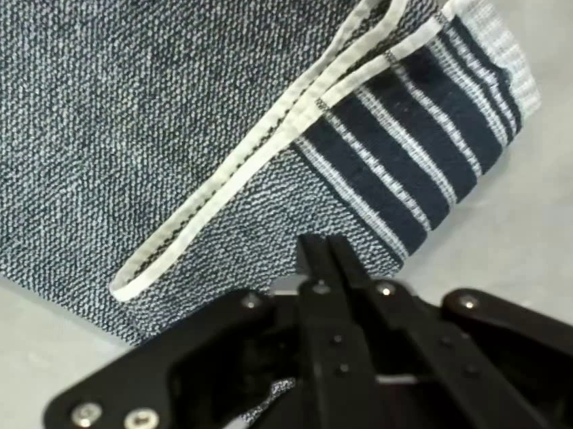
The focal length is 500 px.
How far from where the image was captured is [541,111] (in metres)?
0.315

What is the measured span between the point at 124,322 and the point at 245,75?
157 millimetres

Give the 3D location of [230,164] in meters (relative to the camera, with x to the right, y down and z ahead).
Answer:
(-0.030, -0.027, 0.263)

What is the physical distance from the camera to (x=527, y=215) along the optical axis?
1.089 ft

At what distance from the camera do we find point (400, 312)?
0.120 meters

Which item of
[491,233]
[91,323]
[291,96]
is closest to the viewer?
[291,96]

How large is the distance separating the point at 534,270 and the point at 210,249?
8.54 inches

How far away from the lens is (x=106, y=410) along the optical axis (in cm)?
8.4

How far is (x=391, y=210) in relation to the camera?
283mm

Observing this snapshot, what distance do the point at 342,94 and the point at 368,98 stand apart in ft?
0.052

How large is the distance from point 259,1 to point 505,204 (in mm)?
196

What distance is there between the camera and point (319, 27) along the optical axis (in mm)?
253

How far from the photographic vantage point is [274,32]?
253 mm

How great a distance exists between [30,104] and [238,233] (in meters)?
0.127

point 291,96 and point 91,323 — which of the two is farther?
point 91,323

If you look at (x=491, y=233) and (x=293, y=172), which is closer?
(x=293, y=172)

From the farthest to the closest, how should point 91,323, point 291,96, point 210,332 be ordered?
point 91,323
point 291,96
point 210,332

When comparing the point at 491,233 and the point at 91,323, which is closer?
the point at 91,323

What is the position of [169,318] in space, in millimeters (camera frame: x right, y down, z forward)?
(-64, 57, 268)

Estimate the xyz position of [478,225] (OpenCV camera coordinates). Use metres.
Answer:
(0.120, 0.007, 0.328)

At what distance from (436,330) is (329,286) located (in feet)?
0.110

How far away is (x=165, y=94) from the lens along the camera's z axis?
0.835 ft

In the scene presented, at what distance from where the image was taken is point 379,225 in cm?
28.4
